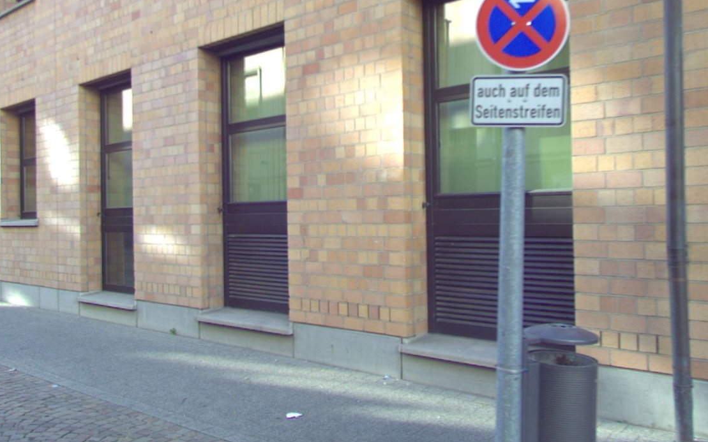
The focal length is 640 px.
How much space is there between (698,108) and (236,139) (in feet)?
17.4

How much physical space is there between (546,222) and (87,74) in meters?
7.10

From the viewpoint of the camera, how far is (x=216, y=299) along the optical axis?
7.78m

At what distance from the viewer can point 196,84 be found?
25.0 feet

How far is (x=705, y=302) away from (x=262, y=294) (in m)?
4.66

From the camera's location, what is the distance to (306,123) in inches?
254

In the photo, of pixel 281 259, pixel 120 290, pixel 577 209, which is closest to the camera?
pixel 577 209

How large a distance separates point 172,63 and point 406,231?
4.06 metres

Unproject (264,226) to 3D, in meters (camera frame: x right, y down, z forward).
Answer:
(-1.04, 0.05, 7.32)

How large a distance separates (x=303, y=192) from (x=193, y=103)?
2.17 m

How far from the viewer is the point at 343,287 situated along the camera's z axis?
6.19 m

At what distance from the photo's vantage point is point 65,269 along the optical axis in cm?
980

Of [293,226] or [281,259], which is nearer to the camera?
[293,226]

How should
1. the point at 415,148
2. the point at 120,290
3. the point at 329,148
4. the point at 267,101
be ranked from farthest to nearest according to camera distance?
the point at 120,290
the point at 267,101
the point at 329,148
the point at 415,148

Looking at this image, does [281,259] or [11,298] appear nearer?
[281,259]

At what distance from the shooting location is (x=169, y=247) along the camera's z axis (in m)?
8.02

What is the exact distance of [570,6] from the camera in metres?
2.88

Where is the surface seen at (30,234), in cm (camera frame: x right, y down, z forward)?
(-555, 23, 1058)

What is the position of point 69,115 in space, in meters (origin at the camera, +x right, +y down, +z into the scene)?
(-4.47, -1.61, 9.68)

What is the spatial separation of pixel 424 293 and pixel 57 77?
286 inches

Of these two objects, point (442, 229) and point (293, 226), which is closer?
point (442, 229)

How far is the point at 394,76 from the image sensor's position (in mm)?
5790

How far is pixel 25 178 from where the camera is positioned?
11614 mm
